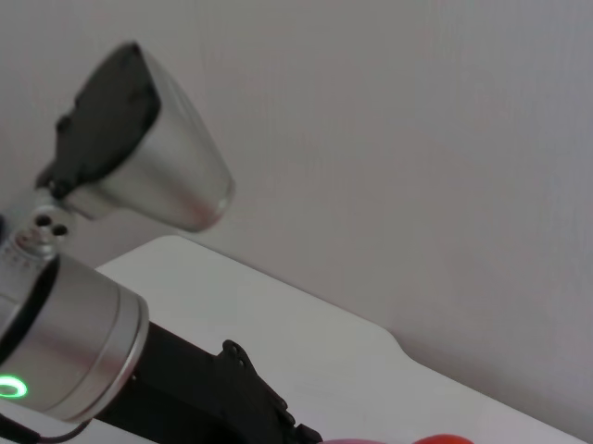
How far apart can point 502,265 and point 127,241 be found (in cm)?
58.2

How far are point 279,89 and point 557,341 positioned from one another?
1.116ft

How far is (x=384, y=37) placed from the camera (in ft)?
1.503

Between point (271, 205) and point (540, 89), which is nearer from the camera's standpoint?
point (540, 89)

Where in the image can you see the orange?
(444, 438)

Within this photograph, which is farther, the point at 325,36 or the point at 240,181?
the point at 240,181

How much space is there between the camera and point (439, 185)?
0.482 meters

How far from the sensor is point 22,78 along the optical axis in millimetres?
837

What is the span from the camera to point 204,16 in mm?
577

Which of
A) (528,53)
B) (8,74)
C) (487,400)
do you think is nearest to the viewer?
(528,53)

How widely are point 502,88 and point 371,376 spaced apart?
292mm

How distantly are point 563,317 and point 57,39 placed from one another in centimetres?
68.1

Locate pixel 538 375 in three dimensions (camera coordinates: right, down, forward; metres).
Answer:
(0.207, 0.134, 0.498)

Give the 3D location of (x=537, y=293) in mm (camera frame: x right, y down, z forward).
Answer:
(192, 58, 462)

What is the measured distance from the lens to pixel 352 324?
0.615 metres

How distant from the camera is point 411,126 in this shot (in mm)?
476

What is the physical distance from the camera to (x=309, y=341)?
0.591 metres

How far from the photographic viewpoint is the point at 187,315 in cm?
63.8
